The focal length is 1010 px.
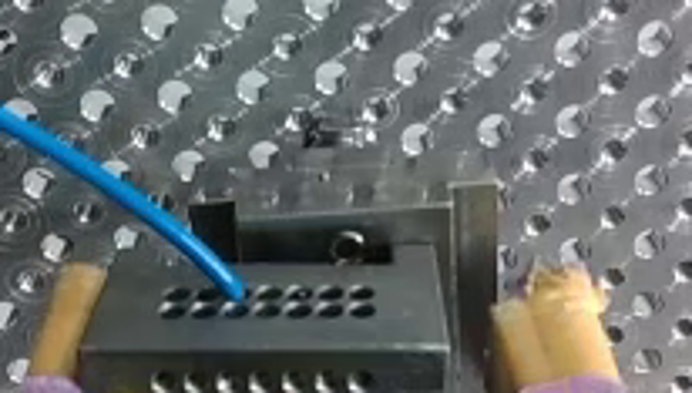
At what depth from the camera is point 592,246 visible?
0.986ft

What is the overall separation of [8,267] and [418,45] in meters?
0.135

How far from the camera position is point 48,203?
0.930 ft

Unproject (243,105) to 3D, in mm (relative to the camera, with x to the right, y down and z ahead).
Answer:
(-28, -24, 271)

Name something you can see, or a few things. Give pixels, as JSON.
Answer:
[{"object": "dark connector block", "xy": [270, 337]}]

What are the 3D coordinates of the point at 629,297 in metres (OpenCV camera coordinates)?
(0.085, 0.030, 0.309)

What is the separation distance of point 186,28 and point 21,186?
6.7cm

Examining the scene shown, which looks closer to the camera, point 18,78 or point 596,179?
point 18,78

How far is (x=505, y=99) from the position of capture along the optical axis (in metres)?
0.274

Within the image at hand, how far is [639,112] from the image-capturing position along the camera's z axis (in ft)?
0.917

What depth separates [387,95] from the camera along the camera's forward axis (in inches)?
10.71

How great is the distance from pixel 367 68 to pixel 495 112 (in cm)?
3.8

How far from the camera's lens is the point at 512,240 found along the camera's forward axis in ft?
0.983

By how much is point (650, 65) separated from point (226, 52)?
113mm

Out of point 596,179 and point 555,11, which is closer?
point 555,11

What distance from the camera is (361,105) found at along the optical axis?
0.273 meters

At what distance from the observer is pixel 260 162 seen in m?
0.280
